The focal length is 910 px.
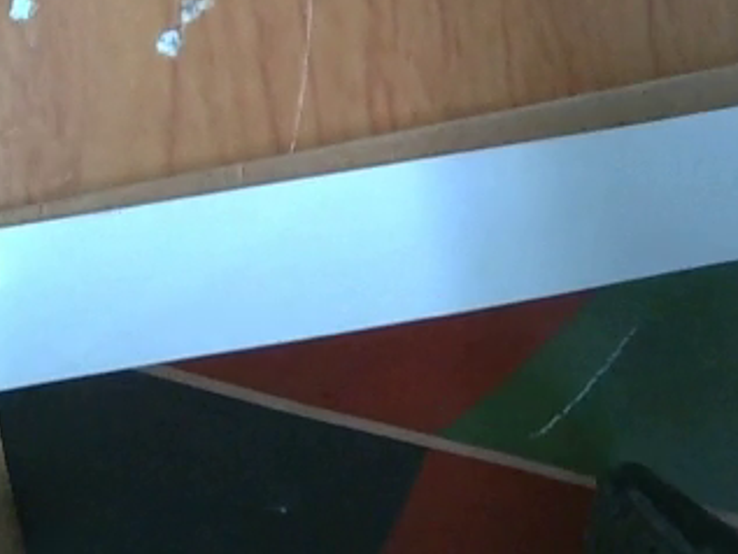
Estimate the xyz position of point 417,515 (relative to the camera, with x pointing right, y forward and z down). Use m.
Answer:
(0.005, 0.103, 0.026)

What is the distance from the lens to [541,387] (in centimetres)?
10.2

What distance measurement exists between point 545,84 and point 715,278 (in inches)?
1.09

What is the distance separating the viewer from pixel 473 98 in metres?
0.098

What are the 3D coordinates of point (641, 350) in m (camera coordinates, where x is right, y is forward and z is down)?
(0.029, 0.103, 0.008)

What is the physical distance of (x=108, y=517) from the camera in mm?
98

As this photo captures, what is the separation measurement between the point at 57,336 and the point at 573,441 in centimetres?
5.6

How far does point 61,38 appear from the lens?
0.089 metres

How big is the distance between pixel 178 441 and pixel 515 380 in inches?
1.44

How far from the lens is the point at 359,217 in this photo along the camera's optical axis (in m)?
0.095

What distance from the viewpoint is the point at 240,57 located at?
0.304 feet

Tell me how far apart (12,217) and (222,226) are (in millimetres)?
22

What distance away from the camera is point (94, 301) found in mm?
92

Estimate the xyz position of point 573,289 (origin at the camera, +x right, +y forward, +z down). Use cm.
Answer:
(2.1, 10.1, 0.1)

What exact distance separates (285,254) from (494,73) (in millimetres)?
30

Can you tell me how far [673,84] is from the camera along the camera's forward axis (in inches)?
3.98

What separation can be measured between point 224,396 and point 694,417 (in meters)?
0.051

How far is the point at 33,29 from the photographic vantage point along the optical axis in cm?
8.8
